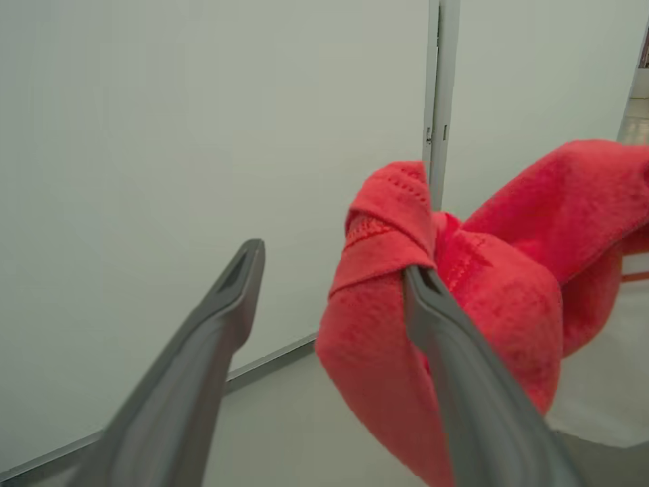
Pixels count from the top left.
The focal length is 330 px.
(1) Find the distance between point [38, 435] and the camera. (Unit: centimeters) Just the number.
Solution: 53.2
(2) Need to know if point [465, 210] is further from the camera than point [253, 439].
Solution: Yes.
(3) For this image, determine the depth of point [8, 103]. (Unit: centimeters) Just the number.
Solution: 35.7
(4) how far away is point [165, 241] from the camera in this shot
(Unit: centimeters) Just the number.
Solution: 52.3
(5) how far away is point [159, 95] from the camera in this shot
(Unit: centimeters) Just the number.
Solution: 43.6
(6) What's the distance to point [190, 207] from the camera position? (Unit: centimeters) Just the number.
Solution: 52.3
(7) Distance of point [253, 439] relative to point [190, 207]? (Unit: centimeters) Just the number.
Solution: 46.5
